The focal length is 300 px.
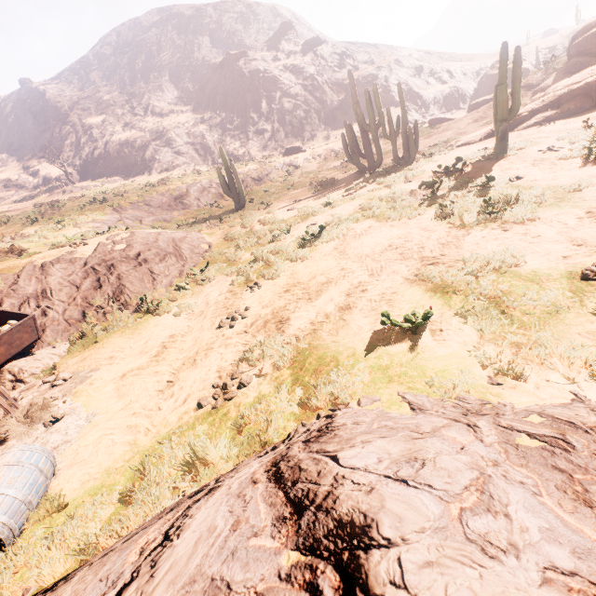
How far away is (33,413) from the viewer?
4770 millimetres

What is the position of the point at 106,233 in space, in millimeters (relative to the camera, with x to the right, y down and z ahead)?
(-7460, -2523, 11617)

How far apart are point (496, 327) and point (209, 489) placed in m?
3.58

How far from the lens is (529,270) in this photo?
4598 mm

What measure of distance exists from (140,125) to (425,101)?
4939cm

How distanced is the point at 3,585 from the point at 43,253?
9.75m

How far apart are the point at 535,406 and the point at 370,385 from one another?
5.30ft

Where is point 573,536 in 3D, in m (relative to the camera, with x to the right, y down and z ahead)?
(0.83, 0.72, 0.90)

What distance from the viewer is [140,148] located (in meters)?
48.4

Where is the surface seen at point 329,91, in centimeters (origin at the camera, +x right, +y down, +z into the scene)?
(486, -3217, 4647)

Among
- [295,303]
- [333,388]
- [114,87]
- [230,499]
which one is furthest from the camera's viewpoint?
[114,87]

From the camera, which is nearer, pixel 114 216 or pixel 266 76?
pixel 114 216

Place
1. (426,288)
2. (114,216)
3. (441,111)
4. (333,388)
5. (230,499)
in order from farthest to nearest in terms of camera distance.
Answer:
(441,111)
(114,216)
(426,288)
(333,388)
(230,499)

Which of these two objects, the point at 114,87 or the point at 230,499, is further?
the point at 114,87

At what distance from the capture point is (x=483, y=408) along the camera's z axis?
244 cm

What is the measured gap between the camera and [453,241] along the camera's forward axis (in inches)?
251

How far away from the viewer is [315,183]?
777 inches

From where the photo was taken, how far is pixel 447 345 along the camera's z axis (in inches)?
147

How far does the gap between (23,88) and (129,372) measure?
10078 centimetres

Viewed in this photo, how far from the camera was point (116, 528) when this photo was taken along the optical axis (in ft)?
7.62

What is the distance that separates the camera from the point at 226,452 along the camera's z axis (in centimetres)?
290

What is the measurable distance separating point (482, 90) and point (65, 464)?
5257cm

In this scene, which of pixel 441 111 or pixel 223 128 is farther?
pixel 223 128
